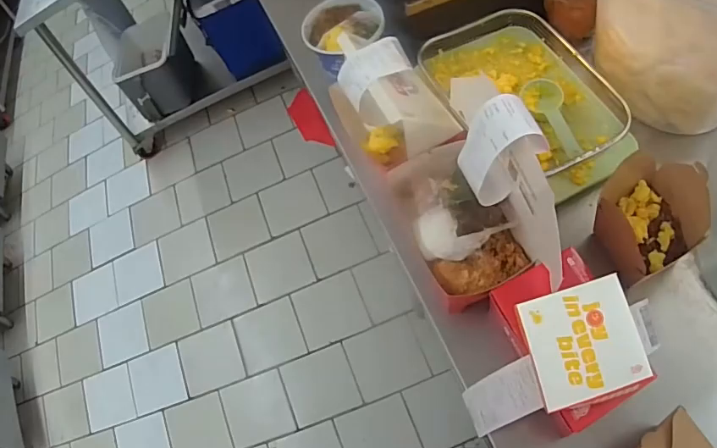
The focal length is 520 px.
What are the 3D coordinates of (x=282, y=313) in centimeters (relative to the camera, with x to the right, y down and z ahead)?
(-22.1, 26.0, 148.7)

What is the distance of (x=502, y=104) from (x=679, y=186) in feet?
0.81

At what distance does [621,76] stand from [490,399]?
17.88 inches

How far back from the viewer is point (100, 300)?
162.2 centimetres

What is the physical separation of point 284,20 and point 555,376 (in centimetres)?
72.8

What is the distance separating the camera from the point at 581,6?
697mm

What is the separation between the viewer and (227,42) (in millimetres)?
1686

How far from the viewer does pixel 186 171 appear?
1.81 meters

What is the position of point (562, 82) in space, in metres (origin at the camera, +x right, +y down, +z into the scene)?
(0.295, -0.206, 0.692)

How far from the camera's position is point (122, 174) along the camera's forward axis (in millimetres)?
1871

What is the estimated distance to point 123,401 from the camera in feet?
4.70

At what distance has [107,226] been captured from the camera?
5.788 feet

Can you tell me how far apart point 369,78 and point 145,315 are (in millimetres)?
1283

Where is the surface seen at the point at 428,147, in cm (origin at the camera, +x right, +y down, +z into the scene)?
(8.4, -9.2, 61.7)

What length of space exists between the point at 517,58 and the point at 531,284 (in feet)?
1.26

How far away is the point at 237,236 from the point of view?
5.333 ft

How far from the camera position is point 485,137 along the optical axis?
505 mm
